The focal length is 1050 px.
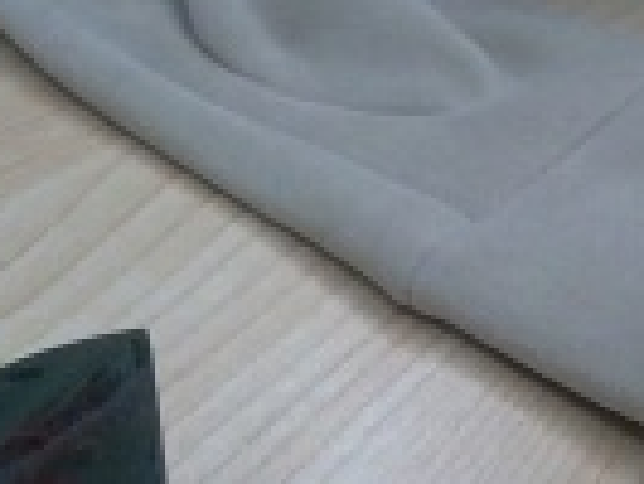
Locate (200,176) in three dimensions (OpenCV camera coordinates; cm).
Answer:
(-2.0, -1.1, 19.8)

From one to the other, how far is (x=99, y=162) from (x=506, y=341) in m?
0.084

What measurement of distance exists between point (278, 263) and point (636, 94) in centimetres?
7.7

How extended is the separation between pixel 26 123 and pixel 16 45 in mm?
28

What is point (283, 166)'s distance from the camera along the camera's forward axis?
0.622 ft

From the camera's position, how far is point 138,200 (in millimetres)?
193

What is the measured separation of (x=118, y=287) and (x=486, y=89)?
0.079 metres

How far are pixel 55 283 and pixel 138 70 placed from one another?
52mm

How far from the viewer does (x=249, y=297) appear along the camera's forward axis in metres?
0.174

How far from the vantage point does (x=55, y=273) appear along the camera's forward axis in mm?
179

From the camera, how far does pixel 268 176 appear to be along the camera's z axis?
0.620 feet

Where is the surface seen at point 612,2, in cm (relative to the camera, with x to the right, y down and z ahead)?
(6.9, -5.7, 24.6)

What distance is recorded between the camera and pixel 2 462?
74mm

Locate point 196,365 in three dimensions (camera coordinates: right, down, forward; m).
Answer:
(-0.018, 0.019, 0.163)

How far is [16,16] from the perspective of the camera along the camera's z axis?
0.229m

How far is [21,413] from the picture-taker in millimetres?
78

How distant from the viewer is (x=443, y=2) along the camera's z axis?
0.232 metres

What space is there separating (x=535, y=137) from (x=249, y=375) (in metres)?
0.071
